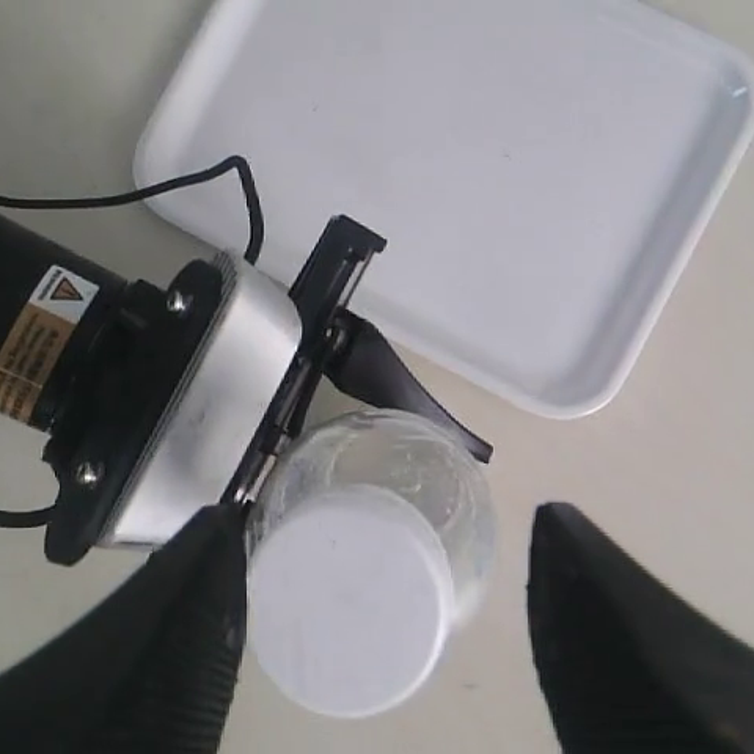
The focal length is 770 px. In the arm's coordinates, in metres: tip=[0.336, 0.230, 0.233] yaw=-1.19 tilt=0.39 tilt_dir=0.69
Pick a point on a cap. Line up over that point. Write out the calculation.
Cap: at (347, 597)
Spot straight below the gripper: (402, 531)
Offset right in the picture: about -0.009 m
Offset up in the picture: about -0.012 m
Picture right, in the arm's axes = (cos(yaw), sin(yaw)) = (cos(-1.19), sin(-1.19)) = (0.372, -0.928)
Picture up, in the arm's axes = (-sin(yaw), cos(yaw)) = (0.928, 0.372)
Move = offset right * picture right + offset up * picture up = -0.009 * (0.372, -0.928) + (-0.012) * (0.928, 0.372) = (-0.014, 0.004) m
Goal = tip + move = (0.336, 0.230) + (-0.014, 0.004) = (0.322, 0.234) m
Length of the move = sqrt((-0.014)^2 + 0.004^2) = 0.015 m
Lined up already (within 0.02 m)? 0.015 < 0.02, so yes
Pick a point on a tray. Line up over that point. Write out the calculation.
Tray: at (462, 175)
Spot straight below the gripper: (402, 531)
Offset right in the picture: about 0.009 m
Offset up in the picture: about 0.122 m
Picture right, in the arm's axes = (cos(yaw), sin(yaw)) = (cos(-1.19), sin(-1.19)) = (0.372, -0.928)
Picture up, in the arm's axes = (-sin(yaw), cos(yaw)) = (0.928, 0.372)
Move = offset right * picture right + offset up * picture up = 0.009 * (0.372, -0.928) + 0.122 * (0.928, 0.372) = (0.117, 0.037) m
Goal = tip + move = (0.336, 0.230) + (0.117, 0.037) = (0.453, 0.267) m
Length of the move = sqrt(0.117^2 + 0.037^2) = 0.123 m
Lined up already (within 0.02 m)? 0.123 >= 0.02, so no
